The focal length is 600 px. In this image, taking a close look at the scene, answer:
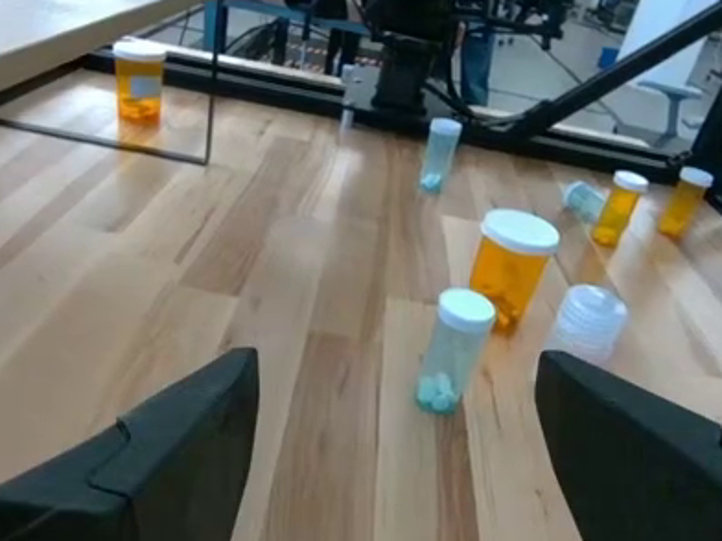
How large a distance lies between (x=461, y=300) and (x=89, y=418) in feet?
0.583

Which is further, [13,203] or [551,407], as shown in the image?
[13,203]

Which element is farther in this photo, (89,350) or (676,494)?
(89,350)

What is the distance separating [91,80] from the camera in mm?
639

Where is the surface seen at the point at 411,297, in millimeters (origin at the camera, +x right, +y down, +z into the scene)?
(33, 18, 391)

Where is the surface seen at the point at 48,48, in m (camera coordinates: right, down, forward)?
(-0.122, -0.086, 0.231)

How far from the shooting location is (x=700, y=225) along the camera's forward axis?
1.988 ft

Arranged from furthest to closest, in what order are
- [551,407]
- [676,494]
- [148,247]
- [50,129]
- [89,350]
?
1. [50,129]
2. [148,247]
3. [89,350]
4. [551,407]
5. [676,494]

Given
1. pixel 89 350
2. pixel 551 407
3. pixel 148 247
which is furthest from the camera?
pixel 148 247

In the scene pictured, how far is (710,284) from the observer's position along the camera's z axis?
48.9 cm

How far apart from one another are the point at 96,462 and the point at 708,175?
0.596 m

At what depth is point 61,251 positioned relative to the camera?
0.364m

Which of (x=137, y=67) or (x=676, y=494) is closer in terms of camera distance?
(x=676, y=494)

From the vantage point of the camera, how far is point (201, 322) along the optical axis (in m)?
0.332

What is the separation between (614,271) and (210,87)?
445 mm

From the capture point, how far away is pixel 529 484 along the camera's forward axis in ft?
0.917

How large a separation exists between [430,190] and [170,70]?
0.335 meters

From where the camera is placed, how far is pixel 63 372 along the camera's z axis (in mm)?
284

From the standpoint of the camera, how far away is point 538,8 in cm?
50.6

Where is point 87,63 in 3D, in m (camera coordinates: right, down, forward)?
(-0.307, -0.232, 0.665)

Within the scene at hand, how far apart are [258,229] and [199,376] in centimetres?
34.9

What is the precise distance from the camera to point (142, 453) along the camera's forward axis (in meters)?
0.065

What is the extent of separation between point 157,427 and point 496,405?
0.896ft
